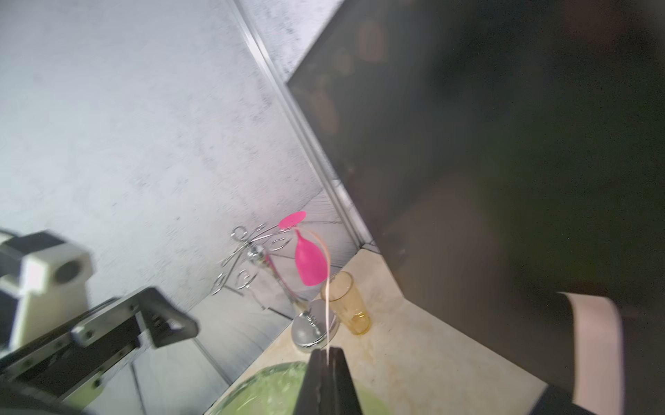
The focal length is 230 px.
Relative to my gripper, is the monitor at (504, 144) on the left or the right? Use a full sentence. To bring the tool in line with the monitor at (504, 144), nudge it right.
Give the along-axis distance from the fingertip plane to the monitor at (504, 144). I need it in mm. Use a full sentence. The forward distance from the fingertips along the approach axis to the monitor at (504, 144) is 58mm.
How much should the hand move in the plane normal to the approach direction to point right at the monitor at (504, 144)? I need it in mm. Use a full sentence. The in-plane displacement from the gripper axis to the monitor at (504, 144) amounts to 83mm to the right and 66mm up.
